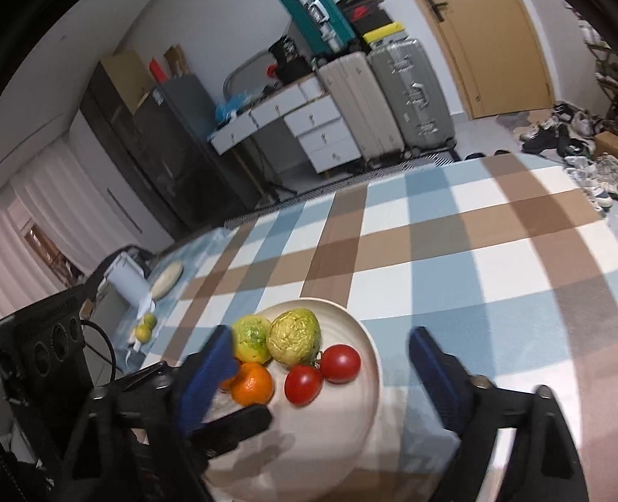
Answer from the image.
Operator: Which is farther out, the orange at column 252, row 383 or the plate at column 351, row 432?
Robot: orange
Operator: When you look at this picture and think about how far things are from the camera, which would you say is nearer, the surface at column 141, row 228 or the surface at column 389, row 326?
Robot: surface at column 389, row 326
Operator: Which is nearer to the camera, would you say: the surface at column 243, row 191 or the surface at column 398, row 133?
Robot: surface at column 398, row 133
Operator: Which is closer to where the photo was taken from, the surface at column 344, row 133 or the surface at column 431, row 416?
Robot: surface at column 431, row 416
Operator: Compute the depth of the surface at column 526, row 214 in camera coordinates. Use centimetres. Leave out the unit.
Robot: 19.8
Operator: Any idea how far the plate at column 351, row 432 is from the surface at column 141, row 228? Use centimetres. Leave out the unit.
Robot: 371.0
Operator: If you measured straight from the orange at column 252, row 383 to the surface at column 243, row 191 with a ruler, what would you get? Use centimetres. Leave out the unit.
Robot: 219.8
